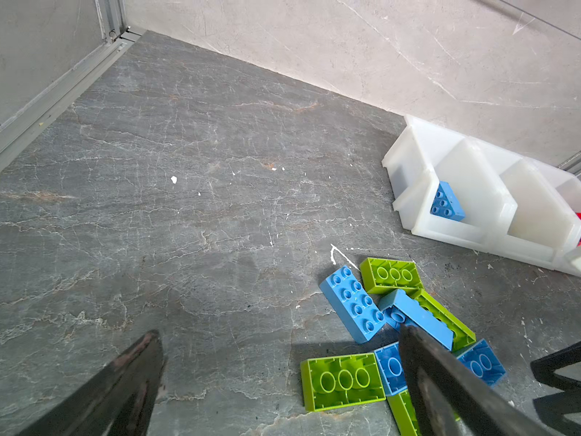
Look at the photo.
**Camera distance of the spot at (128, 131)?**
0.299 m

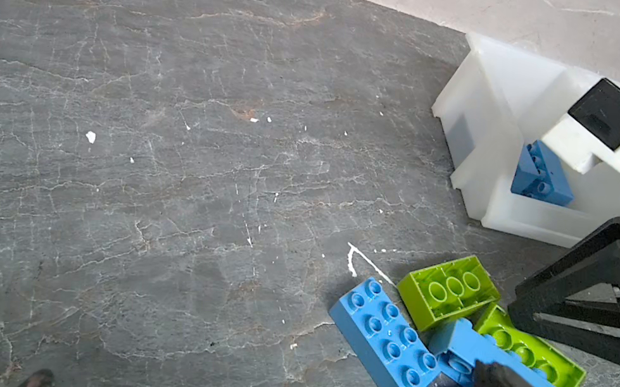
**Camera distance of the spot at (30, 228)?**
0.242 m

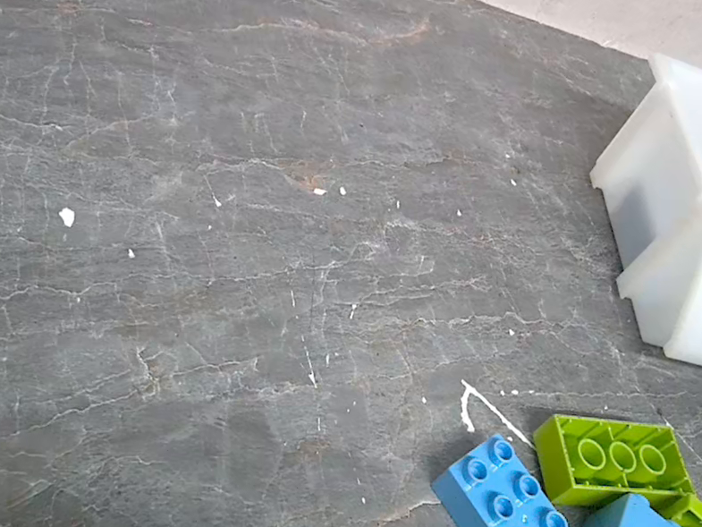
**Camera distance of the spot at (314, 148)?**
0.361 m

